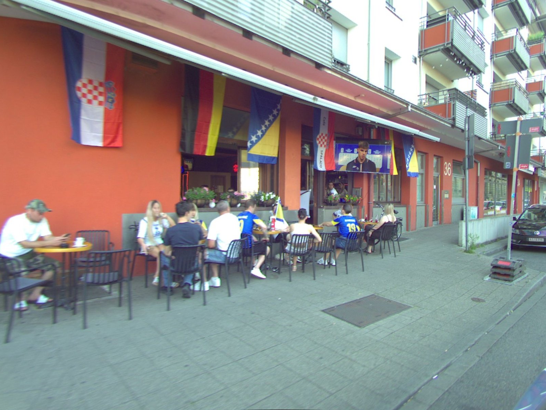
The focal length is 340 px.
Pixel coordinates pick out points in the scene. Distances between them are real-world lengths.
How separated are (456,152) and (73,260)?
640 inches

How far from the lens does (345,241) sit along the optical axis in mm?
6675

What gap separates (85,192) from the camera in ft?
17.5

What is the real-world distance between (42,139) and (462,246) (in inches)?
402

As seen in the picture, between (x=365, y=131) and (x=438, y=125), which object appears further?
(x=438, y=125)

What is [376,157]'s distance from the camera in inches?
388

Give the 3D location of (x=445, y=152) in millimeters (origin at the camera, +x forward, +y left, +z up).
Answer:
(14775, -7639, 2243)

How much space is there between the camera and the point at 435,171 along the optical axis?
14.3 metres

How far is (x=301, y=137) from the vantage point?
27.9 feet

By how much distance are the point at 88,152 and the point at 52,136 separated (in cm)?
51

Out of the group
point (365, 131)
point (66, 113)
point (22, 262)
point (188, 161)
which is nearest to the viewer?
point (22, 262)

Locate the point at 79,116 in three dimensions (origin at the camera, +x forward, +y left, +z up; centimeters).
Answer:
(511, 287, 126)

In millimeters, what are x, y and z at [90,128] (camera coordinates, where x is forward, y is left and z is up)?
(5211, 2763, 1117)

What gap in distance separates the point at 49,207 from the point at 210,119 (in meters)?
3.04

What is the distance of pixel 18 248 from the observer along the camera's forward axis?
4.20 metres

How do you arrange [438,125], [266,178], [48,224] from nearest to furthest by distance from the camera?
[48,224]
[266,178]
[438,125]

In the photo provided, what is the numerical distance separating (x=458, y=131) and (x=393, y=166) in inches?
183

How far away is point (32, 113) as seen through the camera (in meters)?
5.06

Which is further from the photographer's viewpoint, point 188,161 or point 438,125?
point 188,161

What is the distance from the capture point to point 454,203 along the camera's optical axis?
1607cm

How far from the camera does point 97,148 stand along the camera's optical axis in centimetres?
538

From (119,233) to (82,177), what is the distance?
101 cm

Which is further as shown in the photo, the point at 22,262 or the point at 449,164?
the point at 449,164
